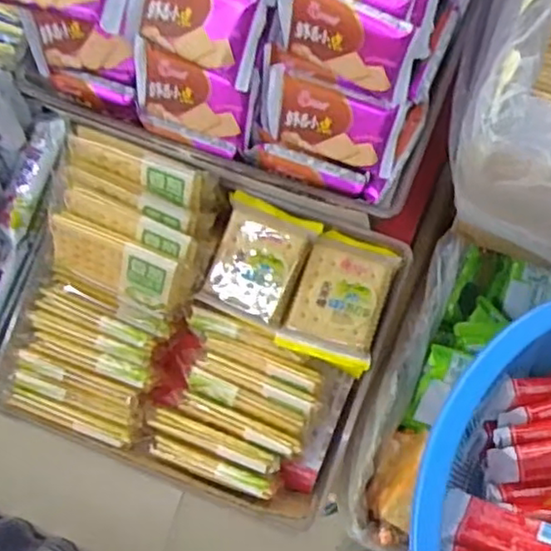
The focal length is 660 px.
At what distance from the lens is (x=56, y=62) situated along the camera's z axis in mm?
489

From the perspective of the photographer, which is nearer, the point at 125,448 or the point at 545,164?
the point at 545,164

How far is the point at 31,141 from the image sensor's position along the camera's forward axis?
583mm

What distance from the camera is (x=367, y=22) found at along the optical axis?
38.4cm

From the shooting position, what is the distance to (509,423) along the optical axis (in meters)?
0.464

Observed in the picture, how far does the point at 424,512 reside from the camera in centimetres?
38.9

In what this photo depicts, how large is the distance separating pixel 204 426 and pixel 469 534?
22.3 cm

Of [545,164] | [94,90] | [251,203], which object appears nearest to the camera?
[545,164]

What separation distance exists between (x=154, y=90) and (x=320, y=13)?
133 mm

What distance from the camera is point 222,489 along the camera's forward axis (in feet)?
1.743

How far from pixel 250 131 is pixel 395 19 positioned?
5.19 inches

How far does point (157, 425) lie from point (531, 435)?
0.959 feet

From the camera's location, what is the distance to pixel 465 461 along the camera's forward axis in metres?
0.485

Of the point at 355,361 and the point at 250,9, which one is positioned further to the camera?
the point at 355,361

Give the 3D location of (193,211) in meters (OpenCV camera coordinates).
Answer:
(-0.064, -0.050, 0.528)

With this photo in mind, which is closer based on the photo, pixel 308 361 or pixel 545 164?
pixel 545 164

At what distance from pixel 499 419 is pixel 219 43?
1.053 ft

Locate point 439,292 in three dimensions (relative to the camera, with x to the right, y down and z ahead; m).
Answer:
(0.133, 0.013, 0.529)

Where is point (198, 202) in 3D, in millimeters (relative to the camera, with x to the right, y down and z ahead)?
(-61, -58, 530)

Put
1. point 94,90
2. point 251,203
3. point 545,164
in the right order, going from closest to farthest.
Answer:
1. point 545,164
2. point 94,90
3. point 251,203

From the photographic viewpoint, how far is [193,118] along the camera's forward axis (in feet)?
1.551

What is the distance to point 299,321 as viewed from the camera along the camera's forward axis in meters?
0.531

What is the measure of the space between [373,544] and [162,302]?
25.6 centimetres
